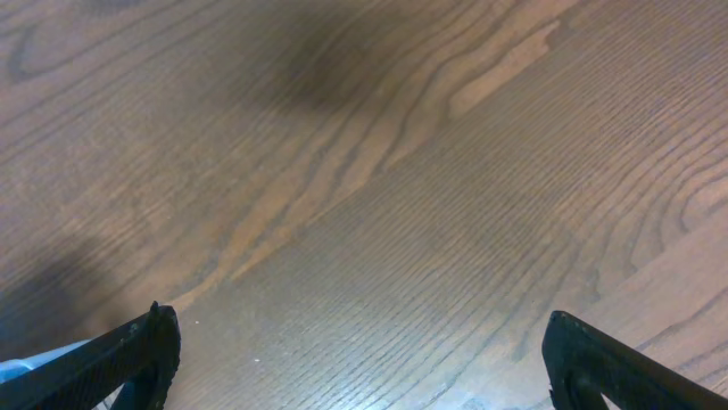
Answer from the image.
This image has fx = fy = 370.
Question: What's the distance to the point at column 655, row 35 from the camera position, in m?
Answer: The depth is 0.301 meters.

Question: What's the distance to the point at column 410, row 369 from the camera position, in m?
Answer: The depth is 0.281 meters.

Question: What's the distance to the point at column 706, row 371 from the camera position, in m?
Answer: The depth is 0.274 meters.

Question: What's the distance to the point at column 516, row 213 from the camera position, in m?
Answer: The depth is 0.290 meters.

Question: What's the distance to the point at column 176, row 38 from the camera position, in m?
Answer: The depth is 0.314 meters.

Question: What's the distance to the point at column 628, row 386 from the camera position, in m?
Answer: The depth is 0.065 meters.

